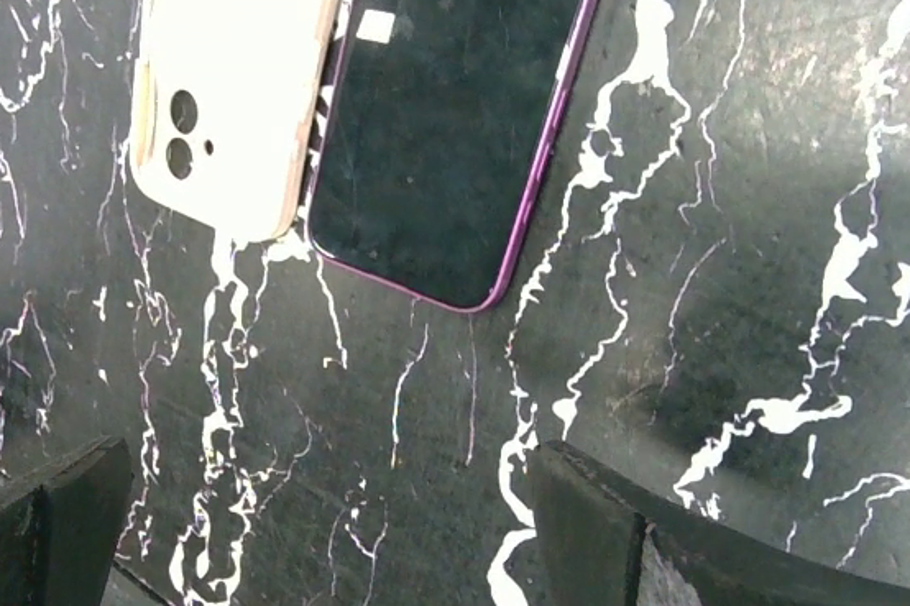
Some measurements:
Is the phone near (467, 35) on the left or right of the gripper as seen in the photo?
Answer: right
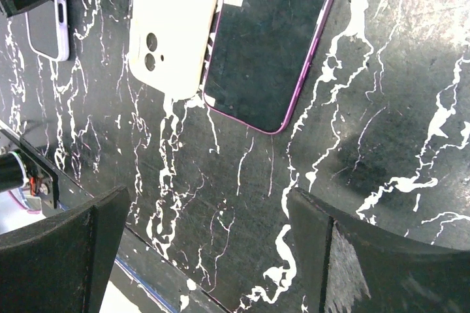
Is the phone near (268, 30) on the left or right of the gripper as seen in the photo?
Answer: right
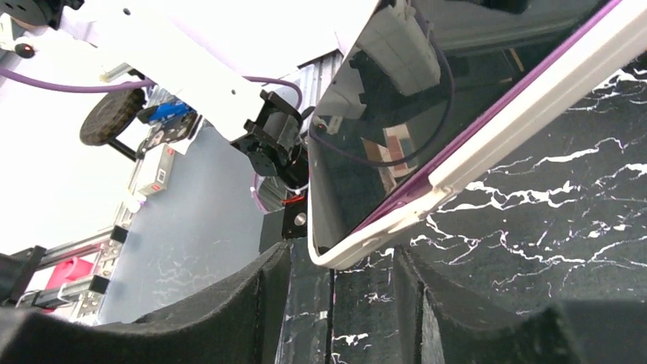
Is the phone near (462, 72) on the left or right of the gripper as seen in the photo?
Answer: right
